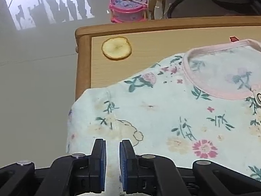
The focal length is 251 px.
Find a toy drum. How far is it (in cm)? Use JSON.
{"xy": [128, 6], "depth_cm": 102.7}
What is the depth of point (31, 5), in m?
1.307
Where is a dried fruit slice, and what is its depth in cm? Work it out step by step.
Pixel: (117, 48)
Endpoints: (102, 52), (131, 45)
Apparent size = √((131 - 102)² + (52 - 45)²) = 30 px
Physical size ≈ 3.9 cm
Distance = focal length · physical size / apparent size = 251 · 3.9 / 30 = 32.6 cm
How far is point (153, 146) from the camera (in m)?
0.227
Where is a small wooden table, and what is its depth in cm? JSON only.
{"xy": [184, 31], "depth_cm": 33.9}
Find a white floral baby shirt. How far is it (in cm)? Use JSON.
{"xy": [234, 118], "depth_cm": 23.9}
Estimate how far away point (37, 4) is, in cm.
130.7
